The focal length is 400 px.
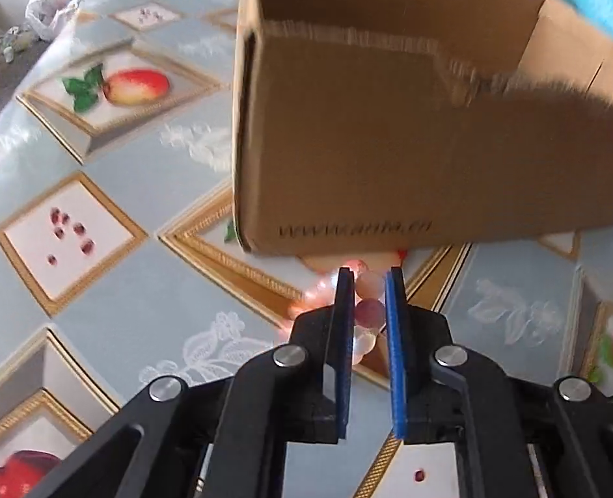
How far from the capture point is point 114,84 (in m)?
0.264

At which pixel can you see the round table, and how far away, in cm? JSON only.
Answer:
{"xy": [62, 237], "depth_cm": 18.0}

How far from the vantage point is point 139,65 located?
0.933 feet

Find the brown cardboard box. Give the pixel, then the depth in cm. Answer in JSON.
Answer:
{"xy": [433, 153], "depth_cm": 15.0}

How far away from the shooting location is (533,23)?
30.7 cm

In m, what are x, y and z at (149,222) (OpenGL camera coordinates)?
(-0.082, 0.011, -0.197)

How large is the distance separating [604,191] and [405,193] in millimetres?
144

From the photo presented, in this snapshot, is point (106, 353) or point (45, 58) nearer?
point (106, 353)

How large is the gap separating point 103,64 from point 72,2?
1.365 metres

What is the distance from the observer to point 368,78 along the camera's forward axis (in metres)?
0.119

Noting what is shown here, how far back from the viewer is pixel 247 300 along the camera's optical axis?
7.05 inches

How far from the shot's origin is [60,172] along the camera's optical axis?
0.671 ft

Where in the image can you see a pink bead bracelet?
(361, 312)

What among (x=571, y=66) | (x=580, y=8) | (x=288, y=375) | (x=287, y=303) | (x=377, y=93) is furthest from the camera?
(x=580, y=8)

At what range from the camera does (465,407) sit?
6.5 cm

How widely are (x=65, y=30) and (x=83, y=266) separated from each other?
0.993 feet

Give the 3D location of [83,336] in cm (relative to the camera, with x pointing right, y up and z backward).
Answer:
(-9.8, -4.1, -15.3)

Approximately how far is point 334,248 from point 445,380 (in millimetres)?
122

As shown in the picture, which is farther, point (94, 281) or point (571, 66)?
point (571, 66)

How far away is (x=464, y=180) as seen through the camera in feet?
0.546
